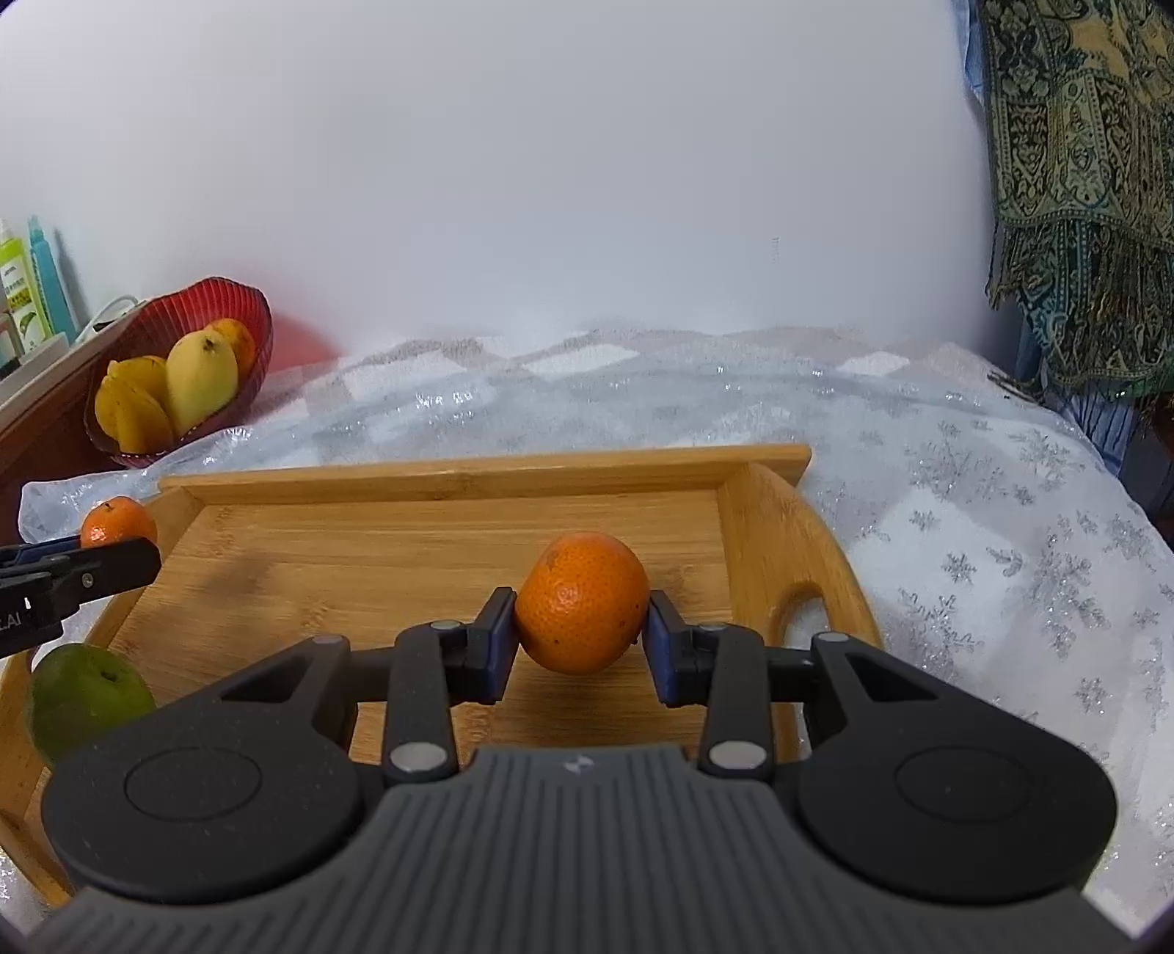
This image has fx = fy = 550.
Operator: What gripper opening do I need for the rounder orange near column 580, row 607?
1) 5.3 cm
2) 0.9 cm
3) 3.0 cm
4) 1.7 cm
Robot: 3
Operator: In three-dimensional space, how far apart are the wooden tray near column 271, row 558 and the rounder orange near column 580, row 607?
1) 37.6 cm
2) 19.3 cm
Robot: 2
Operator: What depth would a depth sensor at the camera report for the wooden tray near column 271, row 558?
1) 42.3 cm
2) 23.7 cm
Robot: 2
